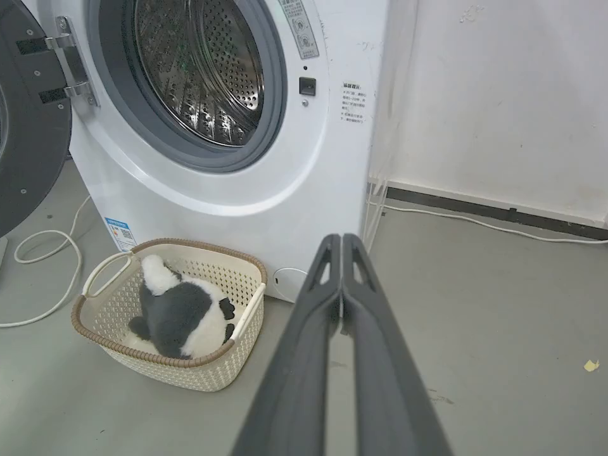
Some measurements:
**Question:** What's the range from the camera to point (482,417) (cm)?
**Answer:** Its depth is about 51.4 cm.

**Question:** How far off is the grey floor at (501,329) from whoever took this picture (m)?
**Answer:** It's about 0.643 m away.

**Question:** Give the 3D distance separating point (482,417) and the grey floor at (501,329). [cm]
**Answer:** Around 20.8 cm.

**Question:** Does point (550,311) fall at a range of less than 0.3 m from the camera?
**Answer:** No

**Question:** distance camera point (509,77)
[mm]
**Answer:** About 708 mm.

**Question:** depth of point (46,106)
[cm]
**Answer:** That's 51.2 cm.

